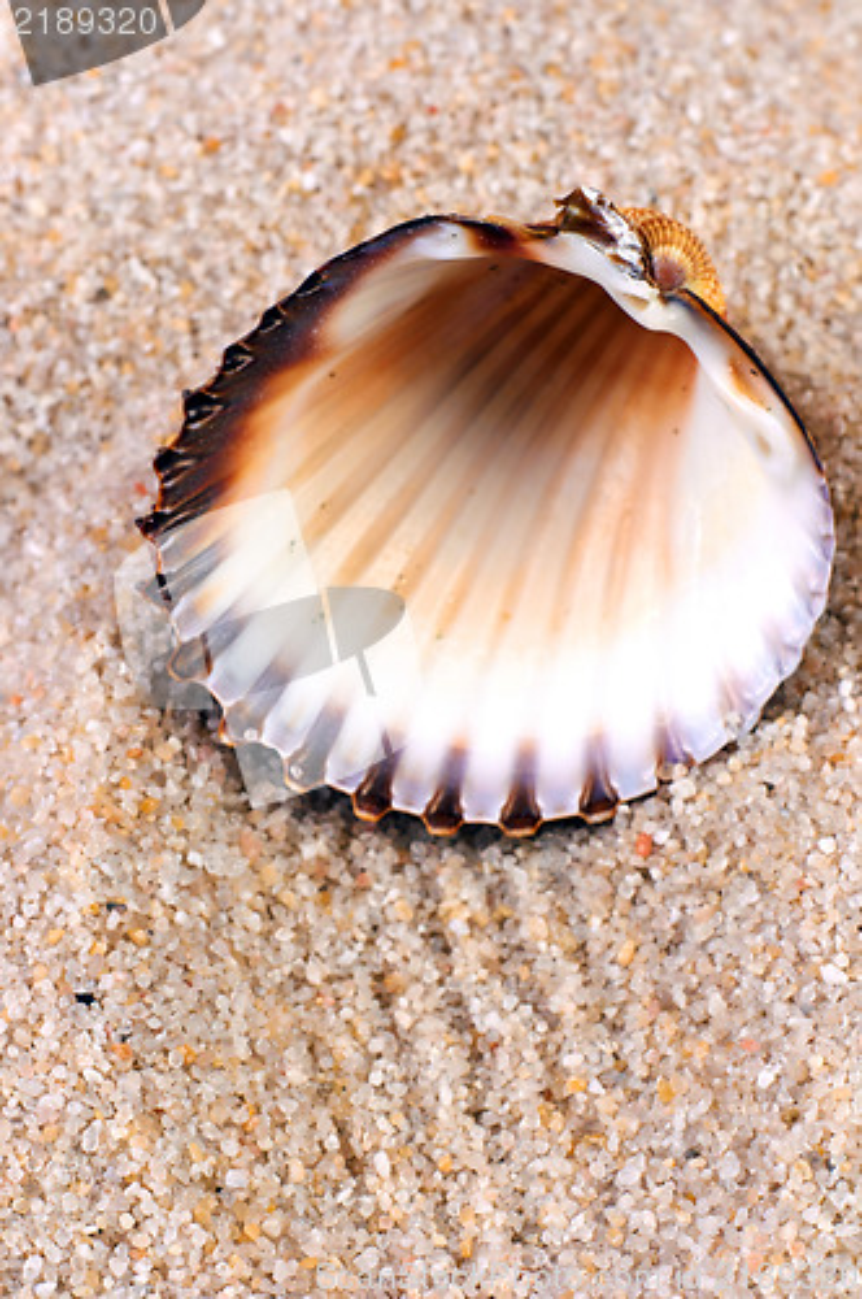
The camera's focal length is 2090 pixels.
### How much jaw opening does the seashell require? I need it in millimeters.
41mm.

